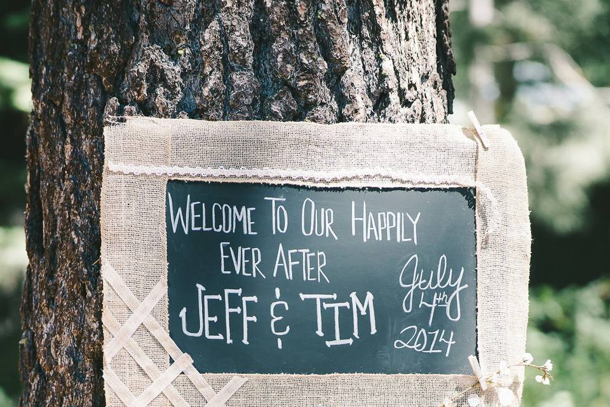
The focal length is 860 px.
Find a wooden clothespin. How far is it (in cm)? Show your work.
Pixel: (478, 130)
Opposite edges: (470, 110), (487, 149)
Span in the image = sqrt((487 - 470)**2 + (149 - 110)**2) = 43 px
Real span ~ 4.4 cm
Distance = focal length * real span / span in the image = 860 * 4.4 / 43 = 88.0 cm
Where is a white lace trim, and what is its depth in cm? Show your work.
Pixel: (314, 177)
Opposite edges: (110, 164), (488, 189)
Span in the image = sqrt((488 - 110)**2 + (189 - 164)**2) = 379 px
Real span ~ 38.9 cm
Distance = focal length * real span / span in the image = 860 * 38.9 / 379 = 88.3 cm
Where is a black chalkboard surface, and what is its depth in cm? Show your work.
Pixel: (321, 279)
Opposite edges: (168, 269), (476, 287)
Span in the image = sqrt((476 - 168)**2 + (287 - 269)**2) = 309 px
Real span ~ 31.6 cm
Distance = focal length * real span / span in the image = 860 * 31.6 / 309 = 87.9 cm
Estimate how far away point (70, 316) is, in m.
0.899
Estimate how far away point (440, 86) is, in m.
0.979
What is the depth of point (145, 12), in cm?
88.0
